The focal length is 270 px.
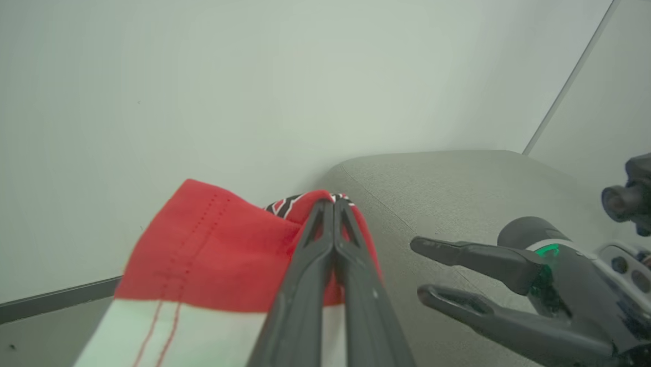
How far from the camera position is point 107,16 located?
350mm

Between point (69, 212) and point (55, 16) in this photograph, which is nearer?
point (55, 16)

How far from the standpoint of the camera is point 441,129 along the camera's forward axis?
939mm

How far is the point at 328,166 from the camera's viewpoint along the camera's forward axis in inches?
28.74

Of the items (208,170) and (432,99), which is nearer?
(208,170)

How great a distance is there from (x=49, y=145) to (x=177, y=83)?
0.203 metres

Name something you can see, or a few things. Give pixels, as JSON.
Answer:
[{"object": "red cloth", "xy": [223, 252]}]

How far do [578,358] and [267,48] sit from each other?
539 millimetres

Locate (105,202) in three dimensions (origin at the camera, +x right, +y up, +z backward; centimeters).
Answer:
(-38.6, -3.3, -46.5)

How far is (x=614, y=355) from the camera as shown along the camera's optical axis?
109 millimetres

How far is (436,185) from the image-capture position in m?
0.652

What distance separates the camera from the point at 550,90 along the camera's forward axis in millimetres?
1312

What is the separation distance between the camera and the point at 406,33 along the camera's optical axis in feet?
2.090

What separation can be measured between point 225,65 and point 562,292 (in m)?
0.512

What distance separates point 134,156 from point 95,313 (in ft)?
1.144

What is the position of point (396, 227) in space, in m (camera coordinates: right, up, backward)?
(0.136, -0.085, -0.507)

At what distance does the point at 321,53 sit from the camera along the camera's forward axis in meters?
0.549

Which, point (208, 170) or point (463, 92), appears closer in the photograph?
point (208, 170)
